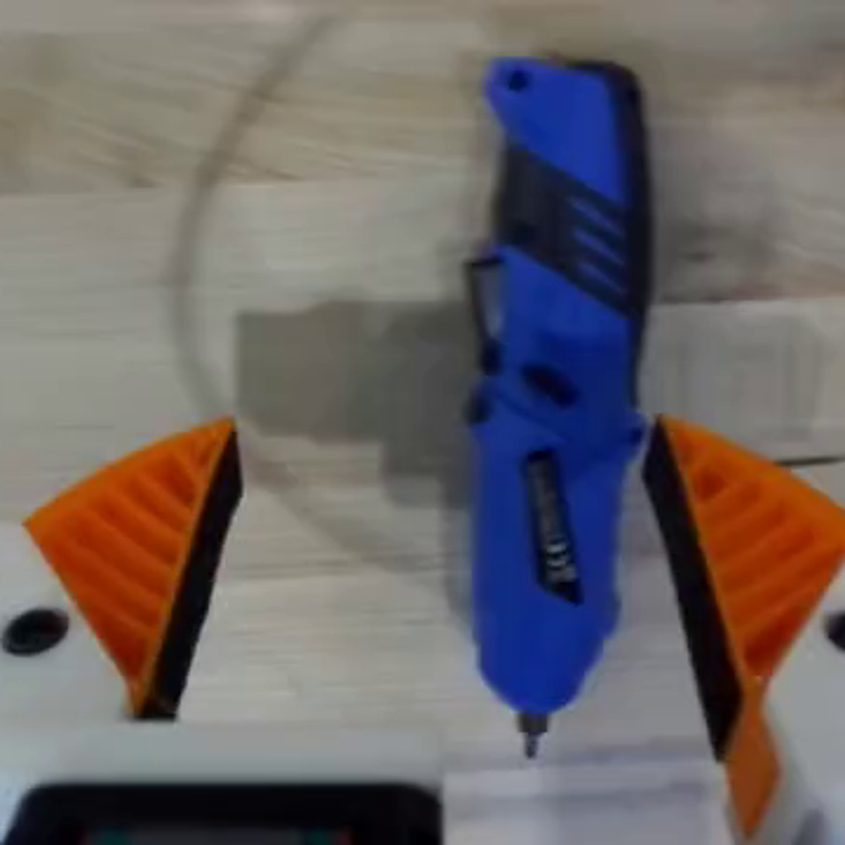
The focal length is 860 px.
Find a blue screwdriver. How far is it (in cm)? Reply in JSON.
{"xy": [559, 273], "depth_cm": 24.1}
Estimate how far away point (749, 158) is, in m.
0.27
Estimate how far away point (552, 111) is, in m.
0.23
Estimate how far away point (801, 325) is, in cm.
28.4
